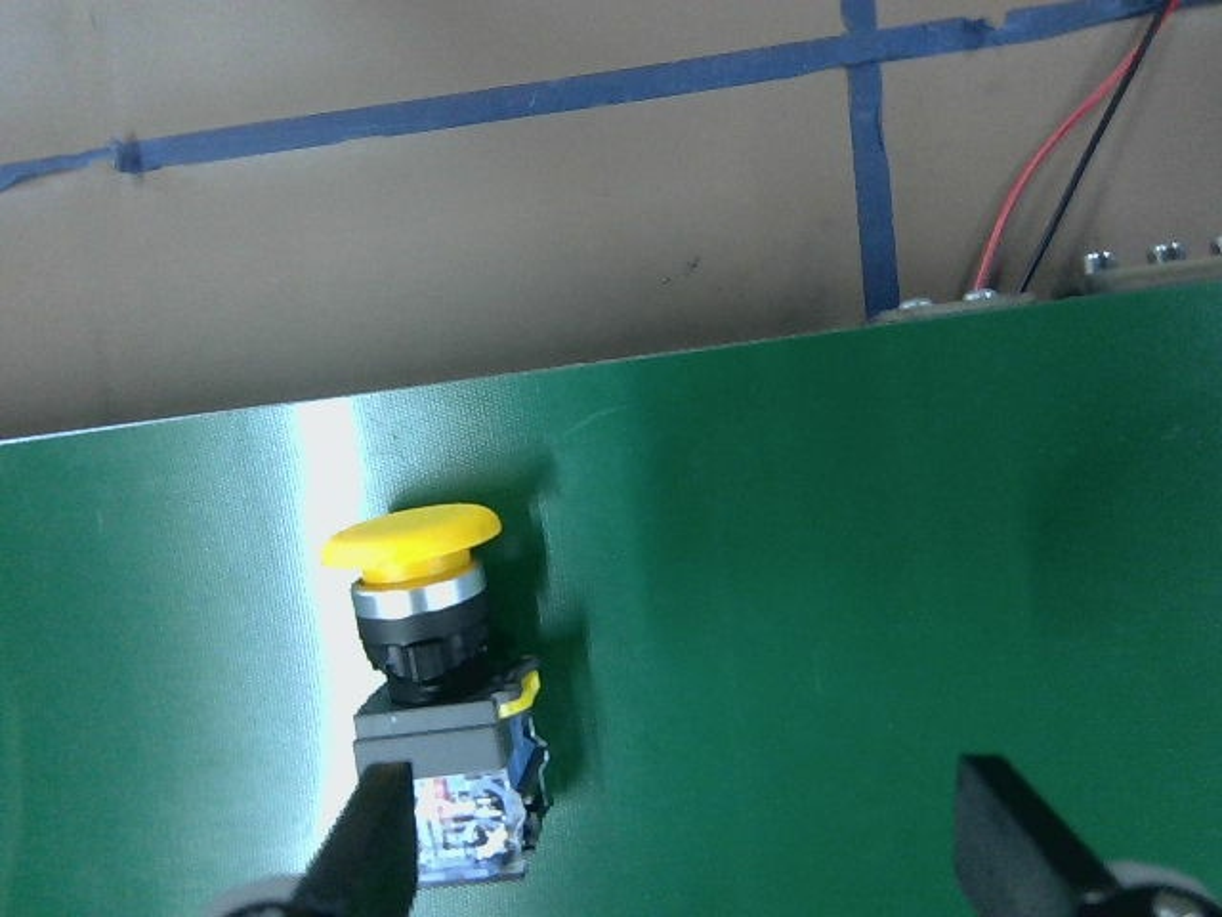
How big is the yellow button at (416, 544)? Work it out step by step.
Actual size ≈ 3.8 cm
Endpoints: (323, 558), (496, 533)
Size in pixels = √((496 - 323)² + (558 - 533)²) = 175 px
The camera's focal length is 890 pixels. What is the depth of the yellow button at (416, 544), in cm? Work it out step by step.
Depth = focal length × actual size / size in pixels = 890 × 3.8 / 175 = 19.3 cm
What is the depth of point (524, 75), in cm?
27.8
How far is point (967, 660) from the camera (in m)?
0.20
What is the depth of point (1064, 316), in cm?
19.4
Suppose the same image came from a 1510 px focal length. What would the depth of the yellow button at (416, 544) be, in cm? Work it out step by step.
Depth = focal length × actual size / size in pixels = 1510 × 3.8 / 175 = 32.8 cm
